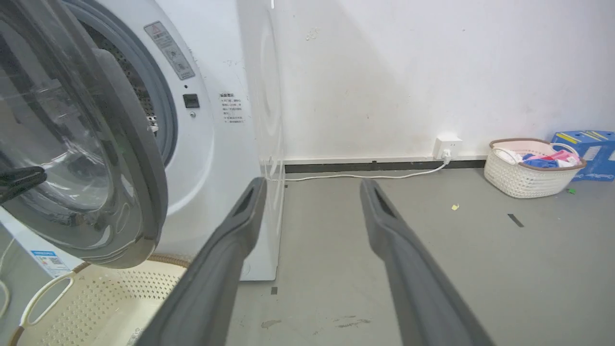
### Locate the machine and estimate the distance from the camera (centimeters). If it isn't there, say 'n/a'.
226,158, 40.2 centimetres

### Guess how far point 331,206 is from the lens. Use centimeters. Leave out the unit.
87.3

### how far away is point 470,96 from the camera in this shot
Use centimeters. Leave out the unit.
90.3

